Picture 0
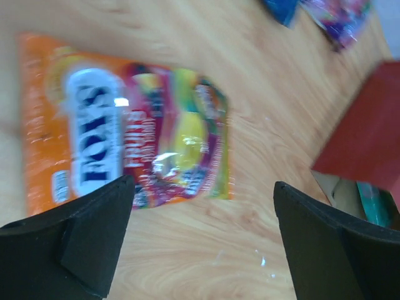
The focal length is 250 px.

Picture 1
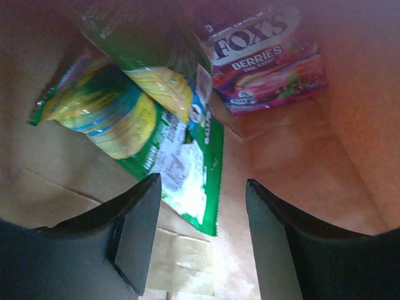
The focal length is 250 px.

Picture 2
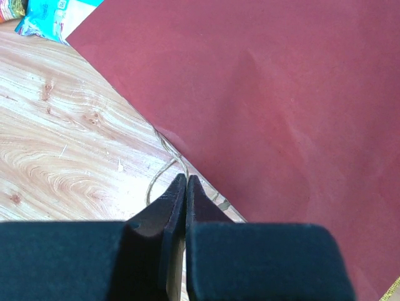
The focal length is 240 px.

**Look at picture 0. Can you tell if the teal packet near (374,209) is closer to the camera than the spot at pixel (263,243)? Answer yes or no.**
no

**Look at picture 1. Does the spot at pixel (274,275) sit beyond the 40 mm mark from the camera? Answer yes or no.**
yes

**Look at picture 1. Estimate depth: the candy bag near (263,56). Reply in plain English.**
The depth of the candy bag near (263,56) is 260 mm.

